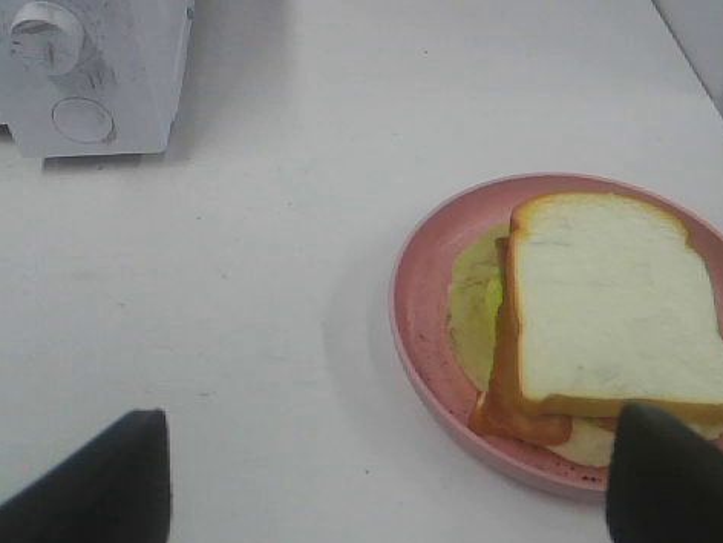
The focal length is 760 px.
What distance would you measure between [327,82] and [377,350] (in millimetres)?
255

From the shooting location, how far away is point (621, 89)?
0.586m

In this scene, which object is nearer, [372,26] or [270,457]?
[270,457]

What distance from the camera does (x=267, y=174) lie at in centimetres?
52.4

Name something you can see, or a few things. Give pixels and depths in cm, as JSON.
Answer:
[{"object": "round pink plate", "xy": [422, 310], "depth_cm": 43.4}, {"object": "sandwich", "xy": [613, 321], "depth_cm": 37.5}]

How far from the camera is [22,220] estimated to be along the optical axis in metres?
0.497

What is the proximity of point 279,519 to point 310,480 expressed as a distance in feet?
0.076

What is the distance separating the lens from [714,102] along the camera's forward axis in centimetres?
58.3

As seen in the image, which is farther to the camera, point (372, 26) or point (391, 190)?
point (372, 26)

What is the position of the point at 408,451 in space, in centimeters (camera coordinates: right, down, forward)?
(2.4, 9.1, 38.7)

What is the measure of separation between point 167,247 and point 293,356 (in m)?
0.117

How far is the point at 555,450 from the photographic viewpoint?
36.8 centimetres

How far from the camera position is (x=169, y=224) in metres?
0.494

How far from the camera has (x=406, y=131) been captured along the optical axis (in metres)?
0.554

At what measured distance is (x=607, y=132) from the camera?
55.2cm

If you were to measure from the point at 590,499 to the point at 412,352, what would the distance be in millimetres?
117

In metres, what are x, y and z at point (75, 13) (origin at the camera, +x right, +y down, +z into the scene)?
(-0.158, -0.143, 0.432)

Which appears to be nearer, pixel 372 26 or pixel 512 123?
pixel 512 123
